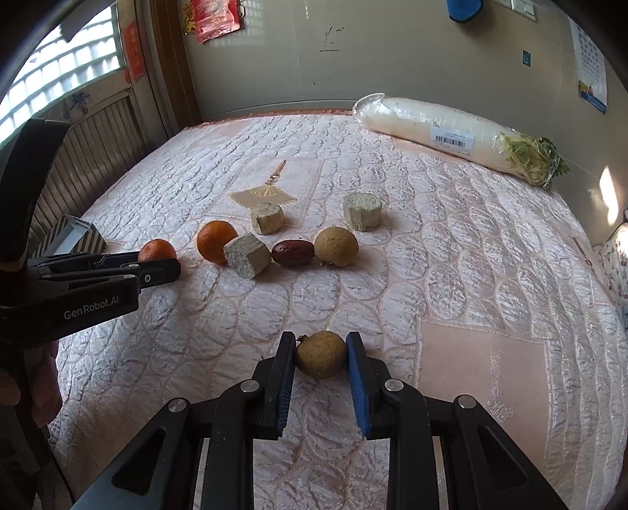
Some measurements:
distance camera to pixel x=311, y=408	110 millimeters
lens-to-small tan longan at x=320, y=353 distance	107 millimeters
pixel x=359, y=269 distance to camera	164 millimeters
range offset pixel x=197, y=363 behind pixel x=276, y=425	63 millimeters
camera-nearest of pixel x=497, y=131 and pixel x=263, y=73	Pixel x=497, y=131
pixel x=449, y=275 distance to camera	153 millimeters
